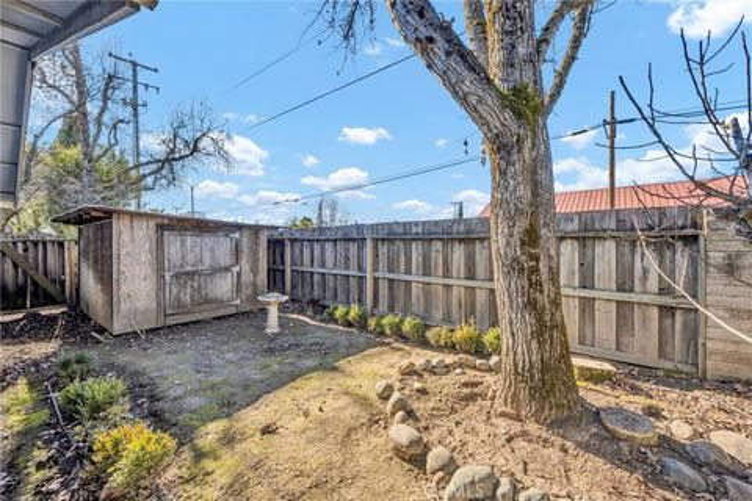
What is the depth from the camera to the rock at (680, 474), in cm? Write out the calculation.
Edge pixels: (659, 463), (707, 488)
Actual size parallel to the image plane ~ 31.5 cm
Size in the image = sqrt((707 - 659)**2 + (488 - 463)**2) = 54 px
Focal length ~ 360 px
Distance from the camera = focal length * actual size / size in the image = 360 * 31.5 / 54 = 210.0 cm
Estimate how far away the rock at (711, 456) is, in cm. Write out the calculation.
Edge pixels: (685, 443), (733, 465)
Actual size parallel to the image plane ~ 34.4 cm
Size in the image = sqrt((733 - 685)**2 + (465 - 443)**2) = 53 px
Distance from the camera = focal length * actual size / size in the image = 360 * 34.4 / 53 = 233.7 cm
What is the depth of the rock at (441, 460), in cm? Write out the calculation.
Edge pixels: (425, 460), (456, 460)
Actual size parallel to the image plane ~ 19.0 cm
Size in the image = 456 - 425 = 31 px
Distance from the camera = focal length * actual size / size in the image = 360 * 19.0 / 31 = 220.6 cm
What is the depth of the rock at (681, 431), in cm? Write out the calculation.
Edge pixels: (669, 430), (694, 430)
Actual size parallel to the image plane ~ 17.7 cm
Size in the image = 694 - 669 = 25 px
Distance from the camera = focal length * actual size / size in the image = 360 * 17.7 / 25 = 254.9 cm
